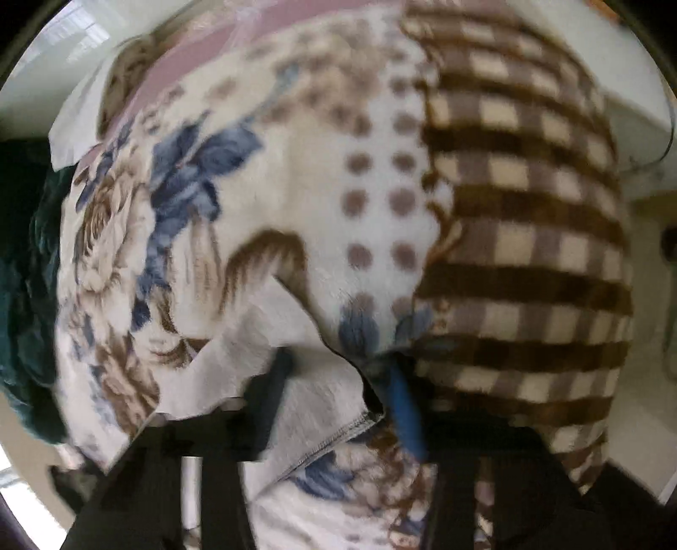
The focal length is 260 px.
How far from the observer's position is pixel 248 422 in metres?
0.075

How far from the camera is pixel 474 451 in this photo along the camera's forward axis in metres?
0.055
